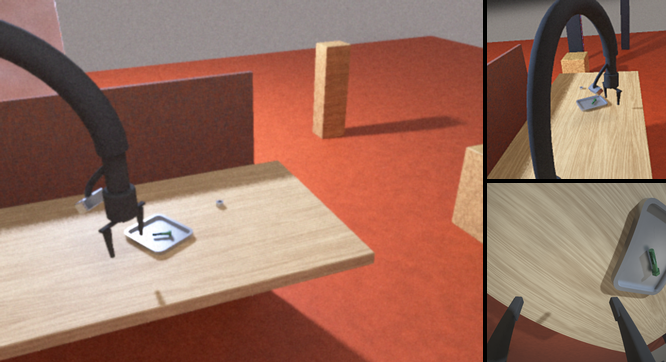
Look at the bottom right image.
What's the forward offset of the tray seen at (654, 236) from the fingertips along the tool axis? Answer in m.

0.056

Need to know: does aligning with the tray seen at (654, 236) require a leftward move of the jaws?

no

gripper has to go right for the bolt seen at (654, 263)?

yes

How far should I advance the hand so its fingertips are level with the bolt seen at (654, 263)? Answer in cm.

4.6

